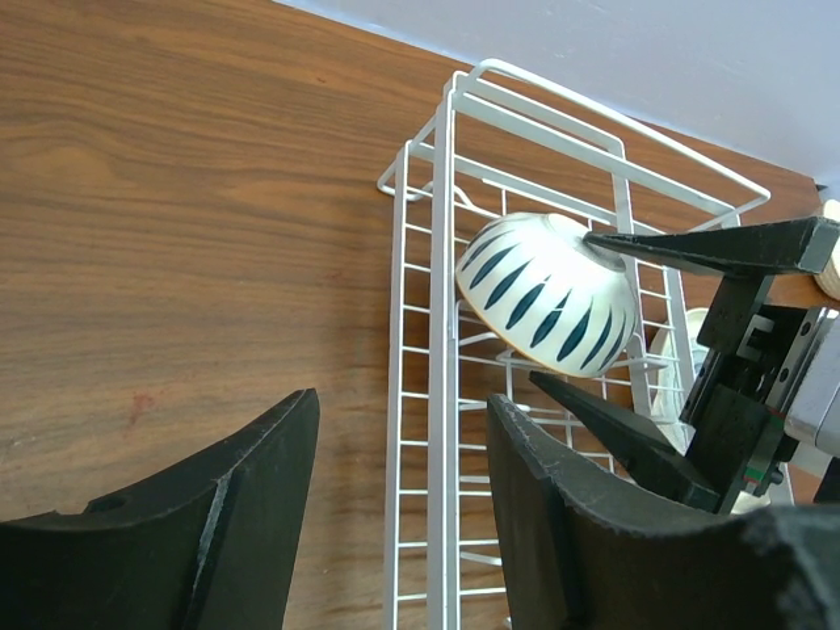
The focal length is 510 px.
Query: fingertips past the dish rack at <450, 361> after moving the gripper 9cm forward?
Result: yes
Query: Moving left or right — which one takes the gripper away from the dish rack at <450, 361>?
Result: left
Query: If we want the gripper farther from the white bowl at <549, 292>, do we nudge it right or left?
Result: left
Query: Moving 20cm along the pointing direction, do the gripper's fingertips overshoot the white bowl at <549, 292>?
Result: yes
